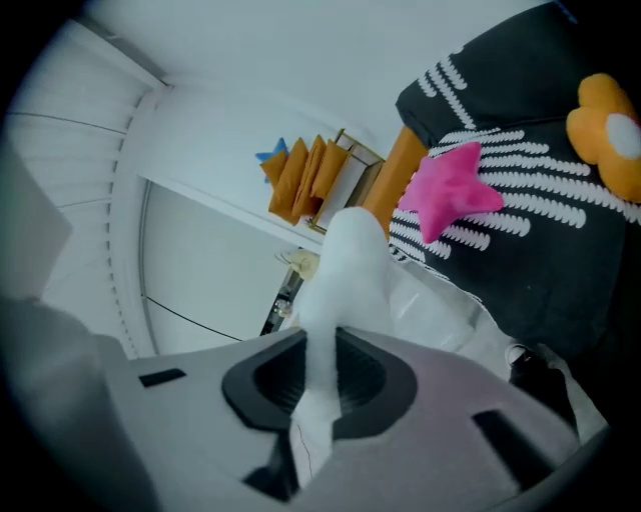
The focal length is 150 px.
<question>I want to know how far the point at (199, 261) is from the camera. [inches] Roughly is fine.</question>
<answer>I'd estimate 55 inches.</answer>
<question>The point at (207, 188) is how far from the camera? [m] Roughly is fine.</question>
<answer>1.08 meters or so.</answer>
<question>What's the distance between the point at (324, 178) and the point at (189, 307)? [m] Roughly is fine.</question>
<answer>I get 2.29 meters.</answer>
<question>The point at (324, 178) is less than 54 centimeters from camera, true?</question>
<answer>no</answer>
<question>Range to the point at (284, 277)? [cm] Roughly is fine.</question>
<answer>It's about 158 centimeters away.</answer>
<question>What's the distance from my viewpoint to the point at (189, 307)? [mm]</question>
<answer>The depth is 1594 millimeters.</answer>
